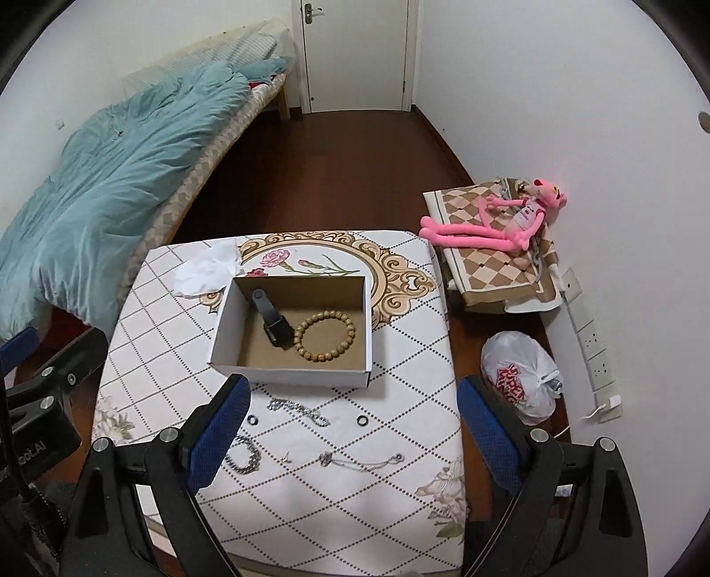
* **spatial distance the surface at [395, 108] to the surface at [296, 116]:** 33 inches
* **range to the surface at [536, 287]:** 26 inches
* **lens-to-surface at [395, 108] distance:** 75 inches
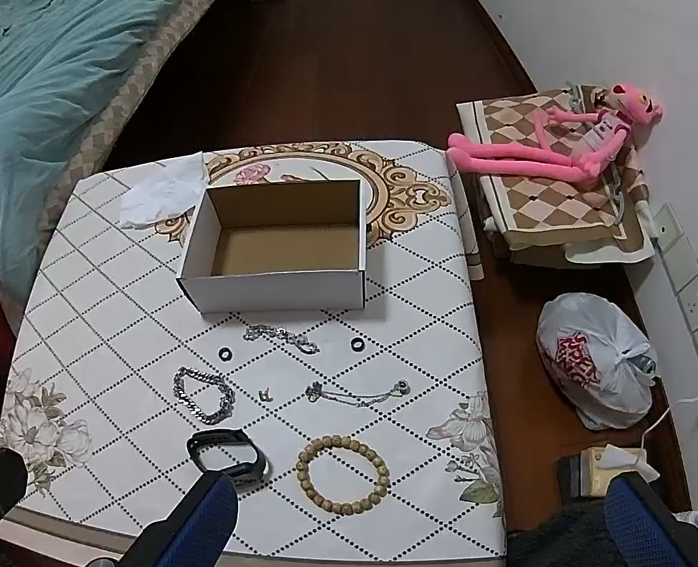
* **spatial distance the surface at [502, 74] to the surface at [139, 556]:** 71 inches
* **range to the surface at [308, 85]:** 57 inches
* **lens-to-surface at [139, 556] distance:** 3 inches
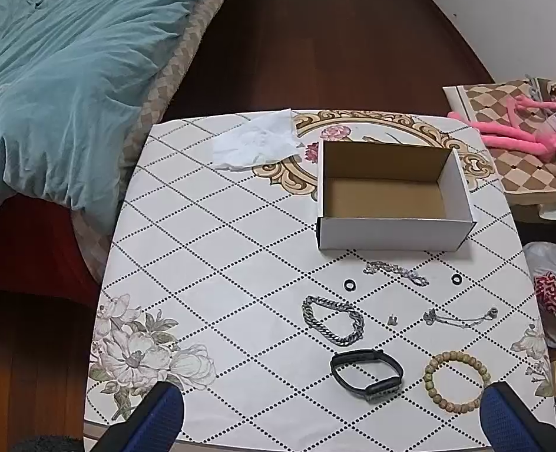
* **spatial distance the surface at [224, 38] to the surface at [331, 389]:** 68 inches
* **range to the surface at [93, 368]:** 15 inches
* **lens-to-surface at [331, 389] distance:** 13 inches
